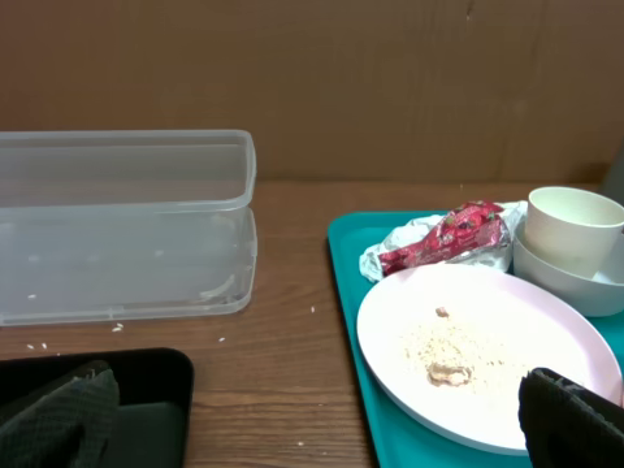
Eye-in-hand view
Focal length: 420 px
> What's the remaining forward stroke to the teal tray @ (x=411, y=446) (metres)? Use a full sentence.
To be level with the teal tray @ (x=411, y=446), the gripper must still advance 0.107 metres.
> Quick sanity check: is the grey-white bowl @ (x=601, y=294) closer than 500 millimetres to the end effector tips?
yes
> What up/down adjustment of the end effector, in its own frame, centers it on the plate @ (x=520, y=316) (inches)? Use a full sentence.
The TCP, moving up or down in the end effector's frame to center on the plate @ (x=520, y=316), needs to go 5.8 inches down.
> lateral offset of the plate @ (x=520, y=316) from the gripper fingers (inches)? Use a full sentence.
Seen from the wrist camera, the plate @ (x=520, y=316) is offset from the fingertips by 6.7 inches right.
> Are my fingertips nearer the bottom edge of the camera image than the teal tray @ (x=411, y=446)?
No.
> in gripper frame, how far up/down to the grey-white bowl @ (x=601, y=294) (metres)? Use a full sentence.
The up/down offset of the grey-white bowl @ (x=601, y=294) from the tool axis, in the tool frame, is 0.126 metres down.
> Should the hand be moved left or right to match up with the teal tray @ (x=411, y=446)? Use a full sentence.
Measured against the claw, the teal tray @ (x=411, y=446) lies right.
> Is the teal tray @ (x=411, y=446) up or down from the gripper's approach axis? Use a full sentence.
In gripper coordinates, the vertical direction toward the teal tray @ (x=411, y=446) is down.
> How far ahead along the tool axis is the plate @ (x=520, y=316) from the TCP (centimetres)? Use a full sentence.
The axial distance from the jaws to the plate @ (x=520, y=316) is 22.0 centimetres.
